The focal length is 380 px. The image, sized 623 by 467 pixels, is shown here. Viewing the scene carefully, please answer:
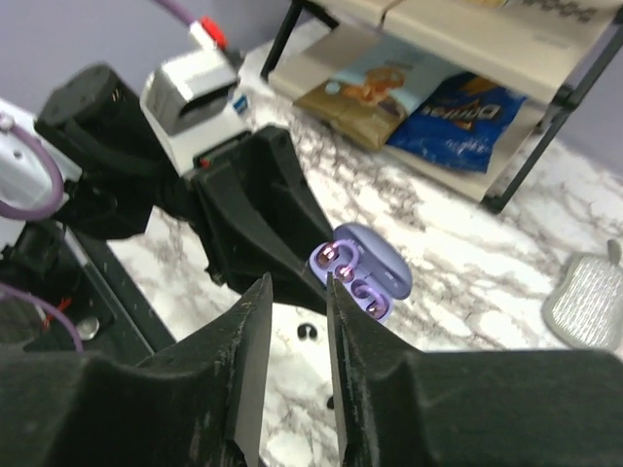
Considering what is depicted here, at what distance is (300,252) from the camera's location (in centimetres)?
29.3

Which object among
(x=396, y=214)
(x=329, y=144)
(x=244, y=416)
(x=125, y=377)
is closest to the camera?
(x=125, y=377)

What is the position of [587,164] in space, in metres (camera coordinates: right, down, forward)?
(0.476, -0.123, 0.657)

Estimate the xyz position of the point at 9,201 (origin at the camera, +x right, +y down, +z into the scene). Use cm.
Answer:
(-24.0, -2.7, 29.7)

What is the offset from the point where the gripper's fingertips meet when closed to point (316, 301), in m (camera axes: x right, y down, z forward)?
(0.008, 0.023, 0.097)

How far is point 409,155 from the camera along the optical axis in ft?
2.073

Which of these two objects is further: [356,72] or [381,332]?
[356,72]

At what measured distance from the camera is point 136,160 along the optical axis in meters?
0.272

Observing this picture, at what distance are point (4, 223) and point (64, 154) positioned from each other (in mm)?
203

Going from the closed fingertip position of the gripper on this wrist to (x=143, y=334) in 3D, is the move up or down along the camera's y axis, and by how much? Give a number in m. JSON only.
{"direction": "down", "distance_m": 0.114}

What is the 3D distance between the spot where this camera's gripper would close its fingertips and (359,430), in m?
0.089

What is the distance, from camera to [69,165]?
29.3cm

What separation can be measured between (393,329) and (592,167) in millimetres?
468

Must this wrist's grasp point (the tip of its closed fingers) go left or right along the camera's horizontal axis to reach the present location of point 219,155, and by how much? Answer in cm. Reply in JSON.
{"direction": "left", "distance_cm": 5.2}

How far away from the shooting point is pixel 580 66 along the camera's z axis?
1.507 ft

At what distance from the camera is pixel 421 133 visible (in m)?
0.611

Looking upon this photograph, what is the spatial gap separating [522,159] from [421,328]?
1.175 feet

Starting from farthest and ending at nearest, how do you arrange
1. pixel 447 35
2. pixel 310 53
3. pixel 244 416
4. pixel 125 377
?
pixel 310 53
pixel 447 35
pixel 244 416
pixel 125 377

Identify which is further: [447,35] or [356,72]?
[356,72]

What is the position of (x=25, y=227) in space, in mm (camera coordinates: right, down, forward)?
(-325, -9, 425)

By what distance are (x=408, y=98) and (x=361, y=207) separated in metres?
0.204

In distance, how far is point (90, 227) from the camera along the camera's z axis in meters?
0.321

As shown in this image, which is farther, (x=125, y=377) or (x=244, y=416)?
(x=244, y=416)

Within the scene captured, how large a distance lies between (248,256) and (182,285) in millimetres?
333

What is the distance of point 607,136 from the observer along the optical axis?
0.625 metres

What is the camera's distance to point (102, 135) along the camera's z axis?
25.2 centimetres

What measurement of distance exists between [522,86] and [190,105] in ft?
1.297
